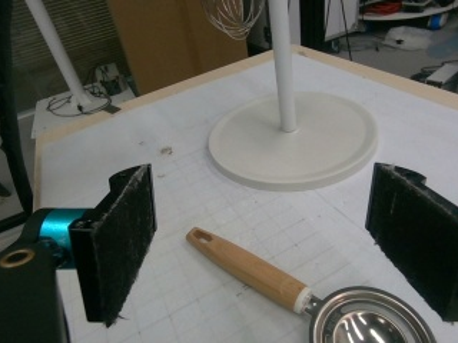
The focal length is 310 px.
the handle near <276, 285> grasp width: 22 millimeters
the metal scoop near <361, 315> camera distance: 202 millimeters
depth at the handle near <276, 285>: 220 millimeters
